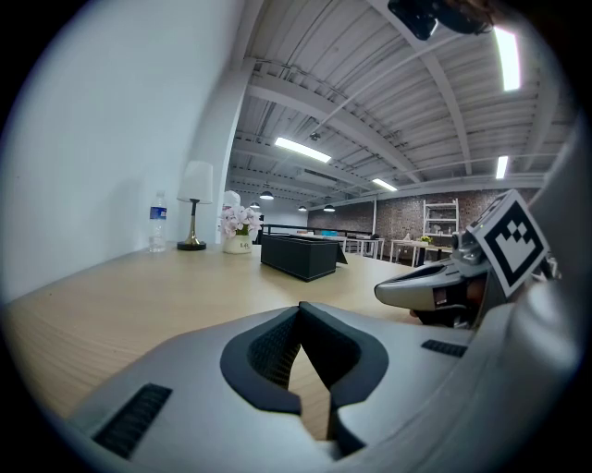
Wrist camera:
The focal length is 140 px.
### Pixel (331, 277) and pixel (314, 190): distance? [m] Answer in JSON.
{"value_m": 4.63}

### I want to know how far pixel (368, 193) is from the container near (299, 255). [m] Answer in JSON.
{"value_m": 5.03}

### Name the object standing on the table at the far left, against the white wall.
It is a clear plastic water bottle.

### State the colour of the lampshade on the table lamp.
The lampshade is white.

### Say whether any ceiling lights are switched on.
Yes, several are on.

